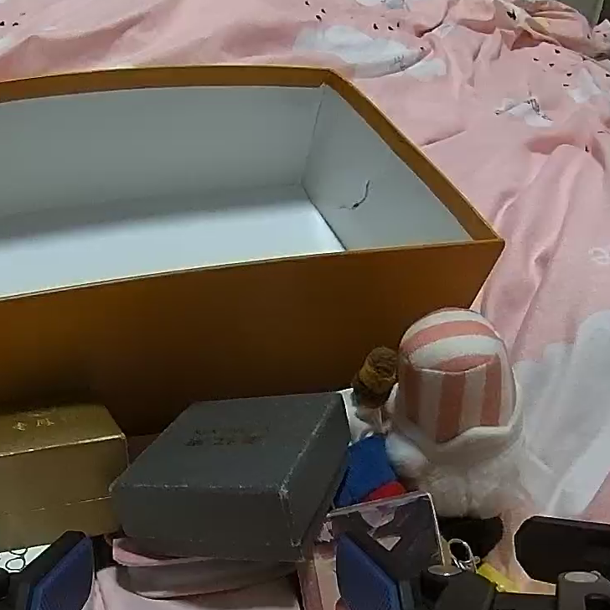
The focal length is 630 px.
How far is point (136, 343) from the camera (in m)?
0.278
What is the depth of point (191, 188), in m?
0.481
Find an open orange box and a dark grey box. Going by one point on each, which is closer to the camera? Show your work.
Open orange box: pixel (213, 338), depth ≈ 29.2 cm
Dark grey box: pixel (238, 481), depth ≈ 23.5 cm
Depths: 23.5 < 29.2
Closer: dark grey box
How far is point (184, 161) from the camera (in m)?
0.457
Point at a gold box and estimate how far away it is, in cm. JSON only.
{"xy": [49, 473], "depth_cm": 25.6}
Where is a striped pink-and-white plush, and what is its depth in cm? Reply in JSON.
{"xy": [456, 405], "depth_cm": 27.0}
